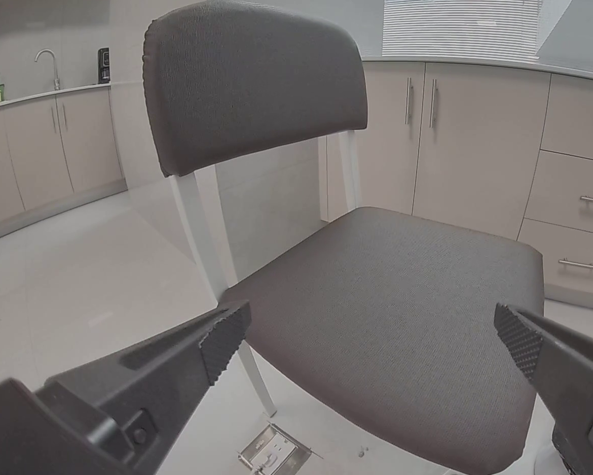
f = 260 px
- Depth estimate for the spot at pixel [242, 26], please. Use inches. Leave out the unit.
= 10.0
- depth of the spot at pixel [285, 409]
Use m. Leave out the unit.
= 0.609
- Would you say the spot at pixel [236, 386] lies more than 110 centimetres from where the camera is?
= No
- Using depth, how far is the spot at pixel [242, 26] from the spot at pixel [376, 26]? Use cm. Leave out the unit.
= 115.9
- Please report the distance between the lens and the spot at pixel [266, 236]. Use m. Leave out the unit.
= 0.958
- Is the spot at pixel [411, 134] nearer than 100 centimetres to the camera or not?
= Yes
